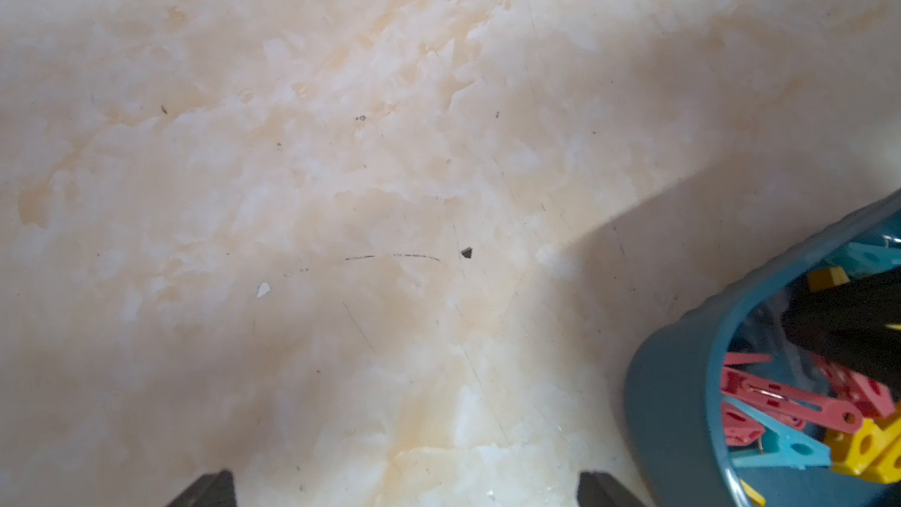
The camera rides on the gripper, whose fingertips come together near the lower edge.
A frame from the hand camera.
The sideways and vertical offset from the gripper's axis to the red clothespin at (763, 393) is 18 centimetres to the right and 5 centimetres down.
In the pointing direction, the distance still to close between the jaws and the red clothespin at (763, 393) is 8 centimetres.
